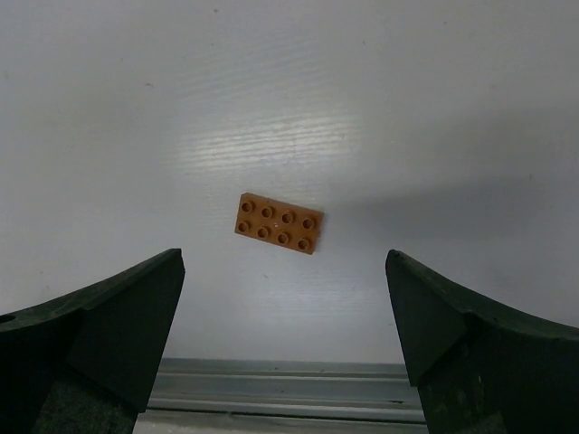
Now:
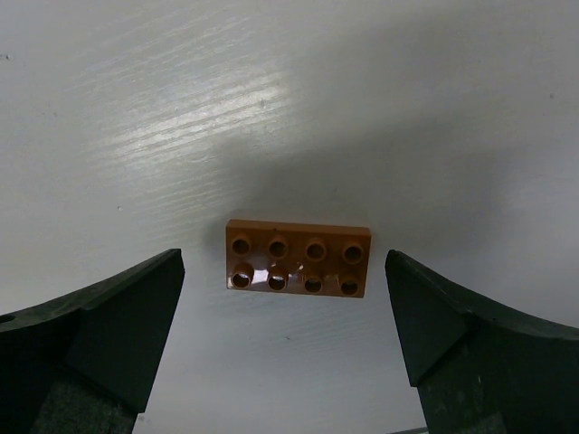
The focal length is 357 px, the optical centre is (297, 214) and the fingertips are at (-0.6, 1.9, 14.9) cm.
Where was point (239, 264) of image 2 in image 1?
[244, 218]
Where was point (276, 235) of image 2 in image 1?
[267, 204]
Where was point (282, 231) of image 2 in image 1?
[273, 203]
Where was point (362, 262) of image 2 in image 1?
[312, 230]
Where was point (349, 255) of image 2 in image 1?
[304, 224]
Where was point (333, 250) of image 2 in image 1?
[298, 220]
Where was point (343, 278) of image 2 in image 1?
[300, 238]
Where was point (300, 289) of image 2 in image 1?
[275, 241]
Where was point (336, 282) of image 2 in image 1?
[296, 240]
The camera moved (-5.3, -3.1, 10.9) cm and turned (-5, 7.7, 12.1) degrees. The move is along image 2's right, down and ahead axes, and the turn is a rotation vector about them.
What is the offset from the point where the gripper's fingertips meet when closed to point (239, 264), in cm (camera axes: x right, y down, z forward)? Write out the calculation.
Same point in image 1: (244, 218)
Lens distortion: small
Corrected for the turn = (244, 218) rotated by (5, -7.7, -12.1) degrees = (193, 203)
Parallax in y = 203 - 264 = -61 px
Pixels from centre = 203 - 214 = -11 px
Depth = (focal length * move down - pixels from centre * move ahead) / parallax = (357 * (-3.1) - (-11) * 10.9) / (-61) = (-1106.7 - (-119.9)) / (-61) = -986.8 / (-61) = 16.2 cm
Right of the camera = (x - centre x) * depth / focal length = (239 - 297) * 16.2 / 357 = -2.6 cm
Down from the camera = (y - centre y) * depth / focal length = (264 - 214) * 16.2 / 357 = 2.3 cm
Offset = (right, down, depth) - fingertips = (-2.6, 2.3, 16.2) - (-0.6, 1.9, 14.9) = (-2.0, 0.4, 1.3) cm
If I closed now, would that point be between the fingertips? maybe
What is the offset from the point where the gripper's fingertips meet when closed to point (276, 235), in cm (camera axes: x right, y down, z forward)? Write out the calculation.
Same point in image 1: (267, 204)
Lens distortion: small
Corrected for the turn = (267, 204) rotated by (5, -7.7, -12.1) degrees = (213, 184)
Parallax in x = 213 - 276 = -63 px
Pixels from centre = 213 - 297 = -84 px
Depth = (focal length * move right - pixels from centre * move ahead) / parallax = (357 * (-5.3) - (-84) * 10.9) / (-63) = (-1892.1 - (-915.6)) / (-63) = -976.5 / (-63) = 15.5 cm
Right of the camera = (x - centre x) * depth / focal length = (276 - 297) * 15.5 / 357 = -0.9 cm
Down from the camera = (y - centre y) * depth / focal length = (235 - 214) * 15.5 / 357 = 0.9 cm
Offset = (right, down, depth) - fingertips = (-0.9, 0.9, 15.5) - (-0.6, 1.9, 14.9) = (-0.3, -1.0, 0.6) cm
If I closed now, would that point be between the fingertips? maybe
